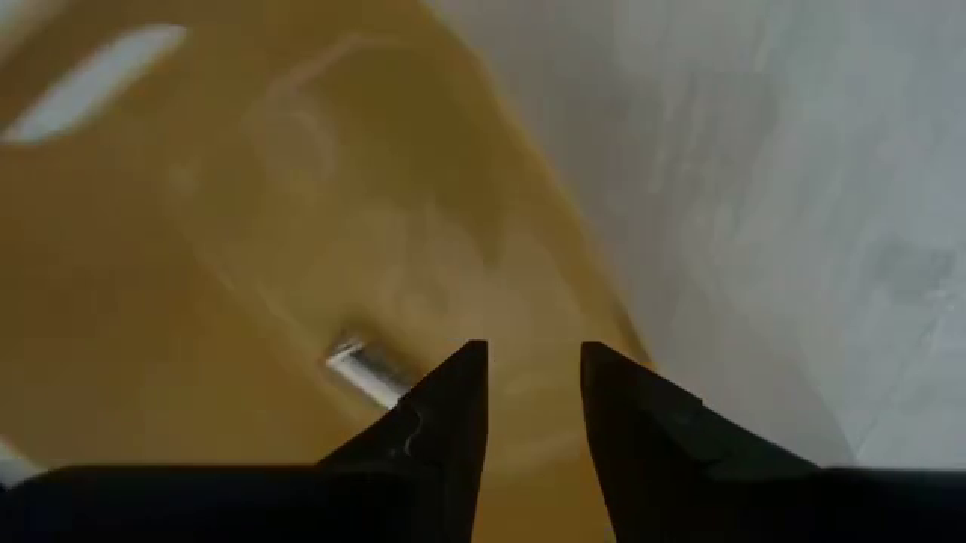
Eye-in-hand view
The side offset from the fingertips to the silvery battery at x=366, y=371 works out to 4.7 cm to the left.
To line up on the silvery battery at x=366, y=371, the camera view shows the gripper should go down.
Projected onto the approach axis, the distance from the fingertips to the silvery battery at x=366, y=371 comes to 3.4 cm.
